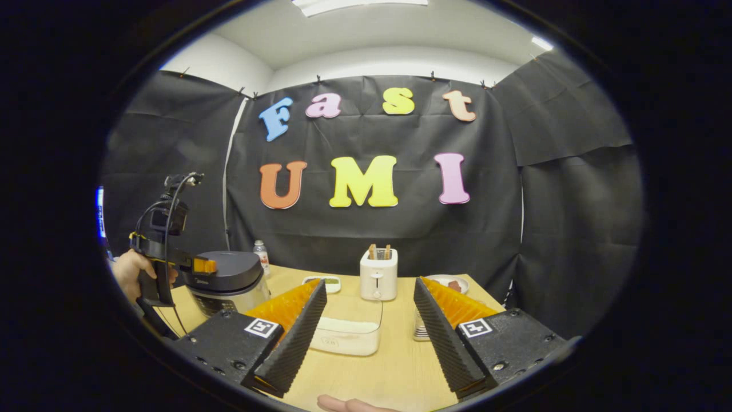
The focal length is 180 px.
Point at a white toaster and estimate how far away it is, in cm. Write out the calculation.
Location: (377, 268)
Opposite edges: (359, 273), (396, 275)
Apparent size = √((396 − 359)² + (275 − 273)²) = 37 px
True size ≈ 12.0 cm
Distance from the camera = focal length × true size / apparent size = 180 × 12.0 / 37 = 58.4 cm
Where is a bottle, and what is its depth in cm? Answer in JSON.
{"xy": [260, 249], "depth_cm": 66.8}
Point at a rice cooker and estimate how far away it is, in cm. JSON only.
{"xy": [232, 289], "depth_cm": 28.5}
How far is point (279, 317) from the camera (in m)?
0.082
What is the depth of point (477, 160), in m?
0.838
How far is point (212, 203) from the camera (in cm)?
79.4
